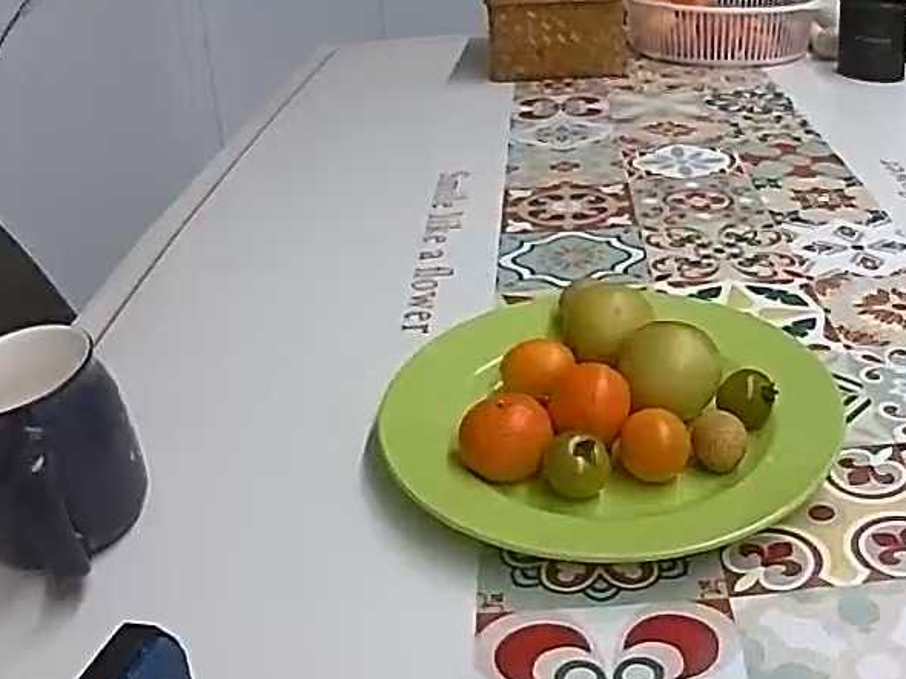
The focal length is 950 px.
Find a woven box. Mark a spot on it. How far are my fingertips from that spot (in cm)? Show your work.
Where the fingertips would meet: pixel (572, 613), depth ≈ 13.1 cm
Woven box: pixel (555, 19), depth ≈ 102.2 cm
Forward = object depth - fingertip depth = 102.2 - 13.1 = 89.1 cm
Right of the fingertips ≈ -2.1 cm
Down from the fingertips ≈ -42.9 cm
Straight-line distance = sqrt(forward^2 + right^2 + down^2) = sqrt(89.1^2 + (-2.1)^2 + (-42.9)^2) = 98.9 cm
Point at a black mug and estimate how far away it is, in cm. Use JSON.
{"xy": [43, 449], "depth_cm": 34.7}
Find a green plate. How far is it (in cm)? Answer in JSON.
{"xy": [700, 512], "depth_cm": 39.0}
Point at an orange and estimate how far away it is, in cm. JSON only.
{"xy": [504, 435], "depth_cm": 40.8}
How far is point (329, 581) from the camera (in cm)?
38.0
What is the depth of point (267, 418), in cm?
48.5
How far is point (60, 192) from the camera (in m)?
1.365
